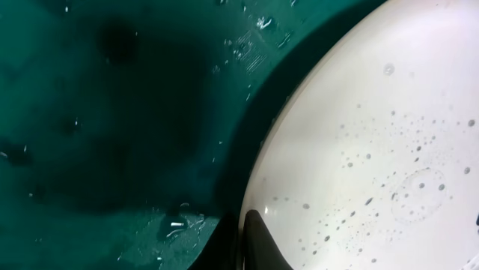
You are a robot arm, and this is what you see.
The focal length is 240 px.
Input: With fingertips that can travel 100 mm in a straight line, would the gripper fail to reach the white plate seen at (374, 150)? True or false?
Output: False.
Input: which way should the gripper go, right or left, to line up with the tray seen at (374, 135)?
Output: right
Input: Up or down: which image direction moves the gripper away from the tray seen at (374, 135)?
Output: down
